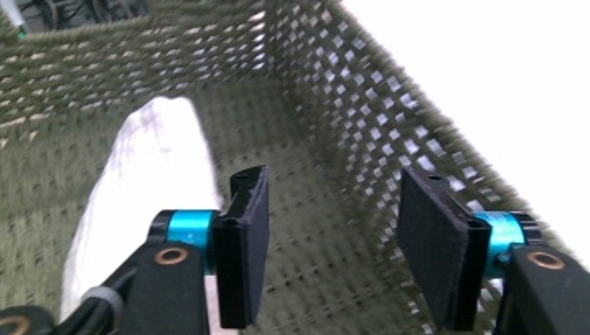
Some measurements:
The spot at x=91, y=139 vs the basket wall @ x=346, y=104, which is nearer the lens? It's the basket wall @ x=346, y=104.
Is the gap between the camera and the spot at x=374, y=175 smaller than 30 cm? yes
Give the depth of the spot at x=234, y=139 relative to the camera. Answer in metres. Close to 0.274 m.
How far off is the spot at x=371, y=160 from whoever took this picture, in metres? The spot at x=371, y=160 sits about 0.194 m away.
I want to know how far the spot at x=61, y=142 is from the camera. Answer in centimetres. 26.1 cm.
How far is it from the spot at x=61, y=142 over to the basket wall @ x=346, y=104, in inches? It comes to 8.2 in.
